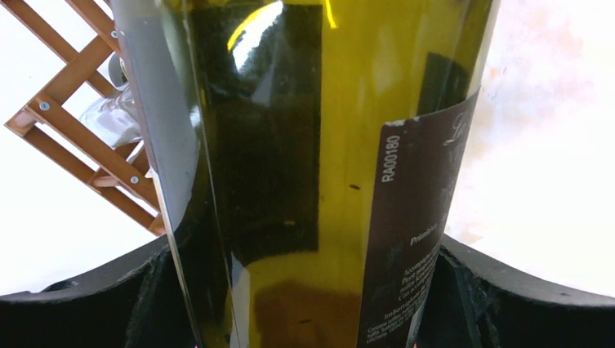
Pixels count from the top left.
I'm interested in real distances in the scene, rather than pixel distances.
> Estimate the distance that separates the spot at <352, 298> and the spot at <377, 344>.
0.017 metres.
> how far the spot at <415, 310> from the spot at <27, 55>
0.658 metres.
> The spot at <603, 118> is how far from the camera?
0.228 metres.
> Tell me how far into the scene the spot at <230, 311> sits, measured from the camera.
0.072 metres.
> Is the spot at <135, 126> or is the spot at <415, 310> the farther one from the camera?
The spot at <135, 126>.
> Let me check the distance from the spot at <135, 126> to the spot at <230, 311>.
0.368 metres.
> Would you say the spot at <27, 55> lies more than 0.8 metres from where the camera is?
No.
